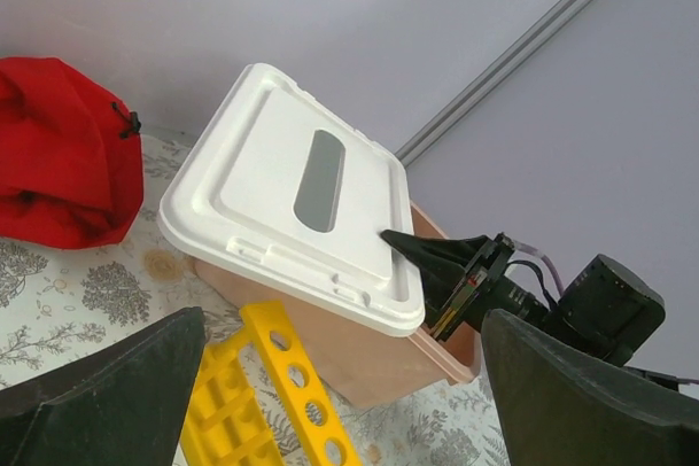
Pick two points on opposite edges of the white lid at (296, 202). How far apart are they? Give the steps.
Physical size ≈ 20.9 cm
Opposite edges: (199, 140), (419, 280)
Apparent size = √((419 - 199)² + (280 - 140)²) = 261 px
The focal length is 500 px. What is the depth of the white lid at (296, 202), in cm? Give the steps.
Distance from the camera = focal length × physical size / apparent size = 500 × 20.9 / 261 = 40.0 cm
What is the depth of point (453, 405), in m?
0.68
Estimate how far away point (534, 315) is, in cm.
43.2
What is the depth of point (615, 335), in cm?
39.7
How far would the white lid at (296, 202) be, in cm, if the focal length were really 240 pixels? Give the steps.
Distance from the camera = focal length × physical size / apparent size = 240 × 20.9 / 261 = 19.2 cm
